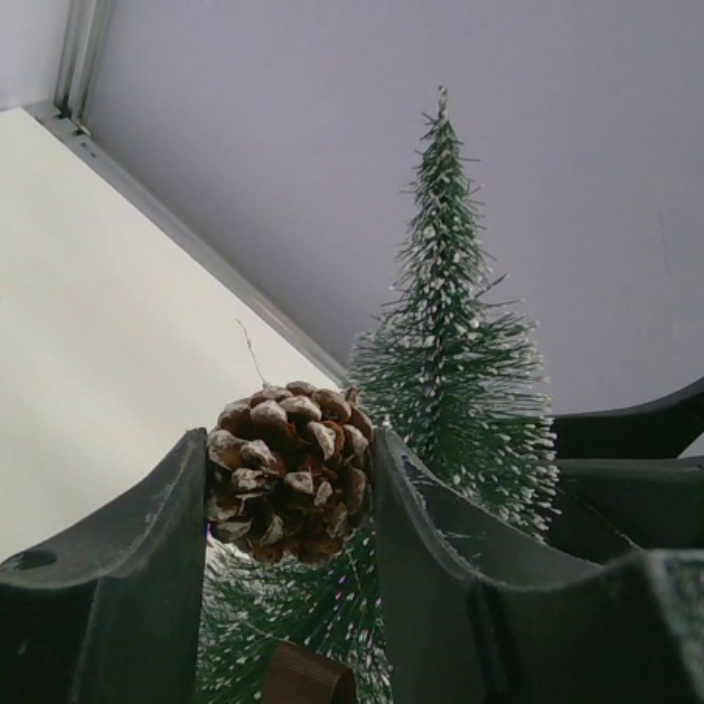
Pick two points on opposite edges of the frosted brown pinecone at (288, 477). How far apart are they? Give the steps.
Actual size ~ 3.9 cm
Edge pixels: (285, 557), (292, 383)
Size in the image = sqrt((292 - 285)**2 + (557 - 383)**2) = 174 px
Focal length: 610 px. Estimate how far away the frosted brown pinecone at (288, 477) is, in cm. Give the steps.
Depth = focal length * actual size / size in the image = 610 * 3.9 / 174 = 13.7 cm
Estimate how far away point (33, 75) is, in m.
0.676
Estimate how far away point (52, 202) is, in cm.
61.6
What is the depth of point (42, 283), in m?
0.556
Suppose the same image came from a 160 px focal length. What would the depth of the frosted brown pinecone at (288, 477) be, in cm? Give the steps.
Depth = focal length * actual size / size in the image = 160 * 3.9 / 174 = 3.6 cm
